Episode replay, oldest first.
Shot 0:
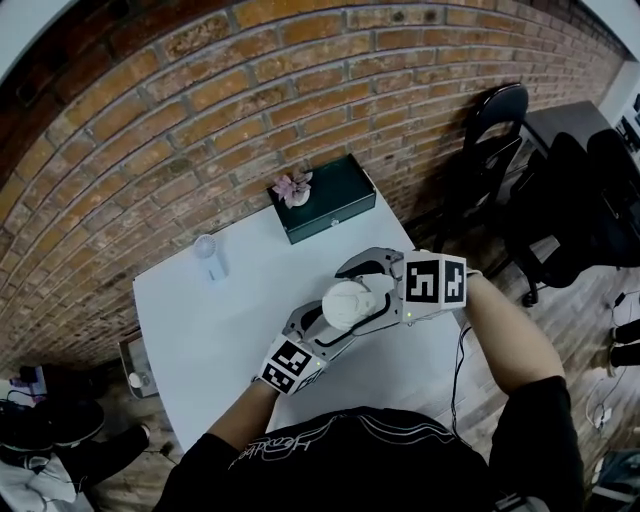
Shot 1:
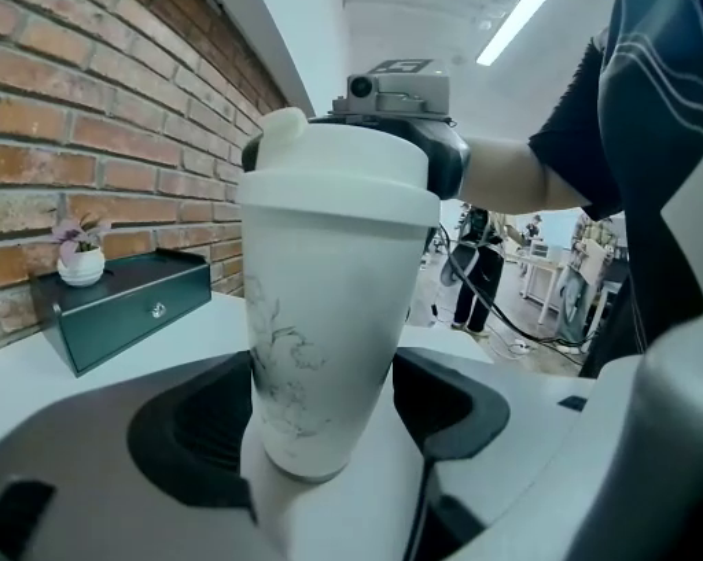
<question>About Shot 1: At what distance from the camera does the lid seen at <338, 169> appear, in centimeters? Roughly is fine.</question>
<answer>5 centimeters</answer>
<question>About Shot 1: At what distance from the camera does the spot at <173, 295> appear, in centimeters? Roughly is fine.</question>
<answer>23 centimeters</answer>
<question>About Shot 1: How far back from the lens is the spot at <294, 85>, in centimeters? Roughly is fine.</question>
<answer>56 centimeters</answer>
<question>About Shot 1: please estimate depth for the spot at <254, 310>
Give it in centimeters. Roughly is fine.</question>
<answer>7 centimeters</answer>
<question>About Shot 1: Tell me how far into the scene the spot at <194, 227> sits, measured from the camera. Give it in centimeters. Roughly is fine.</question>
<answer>40 centimeters</answer>
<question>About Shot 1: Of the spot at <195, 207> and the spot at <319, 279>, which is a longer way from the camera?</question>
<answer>the spot at <195, 207></answer>
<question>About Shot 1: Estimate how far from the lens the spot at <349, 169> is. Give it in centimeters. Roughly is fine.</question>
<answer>5 centimeters</answer>
